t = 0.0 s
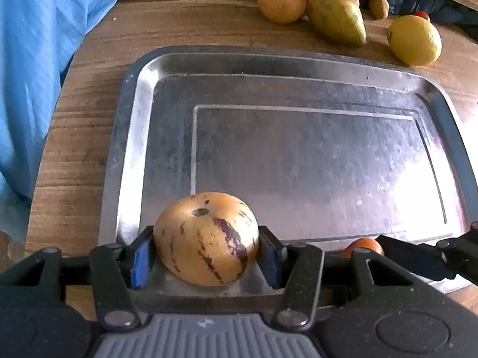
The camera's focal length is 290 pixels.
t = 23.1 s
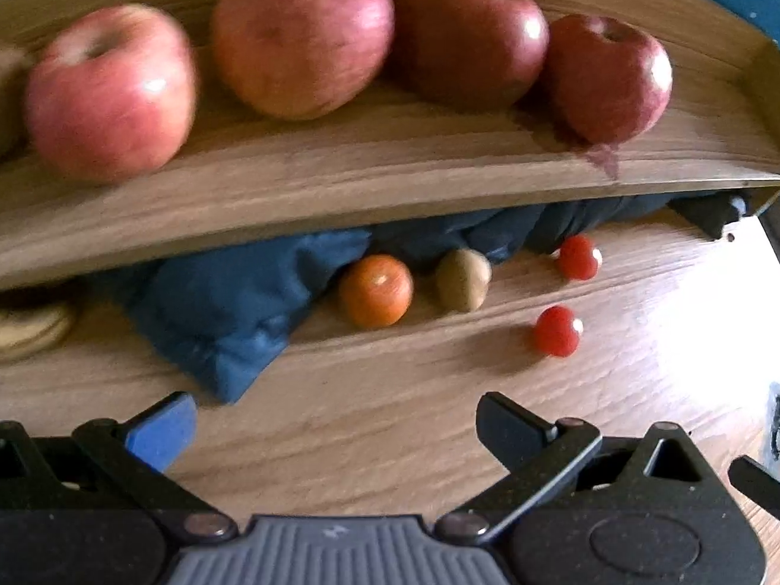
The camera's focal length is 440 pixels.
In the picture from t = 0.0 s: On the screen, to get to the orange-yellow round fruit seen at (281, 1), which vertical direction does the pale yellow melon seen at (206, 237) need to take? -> up
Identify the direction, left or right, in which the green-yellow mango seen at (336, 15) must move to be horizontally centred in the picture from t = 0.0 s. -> left
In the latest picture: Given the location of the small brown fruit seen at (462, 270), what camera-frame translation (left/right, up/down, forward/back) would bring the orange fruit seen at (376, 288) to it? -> right 4.0 centimetres, up 0.8 centimetres, forward 0.7 centimetres
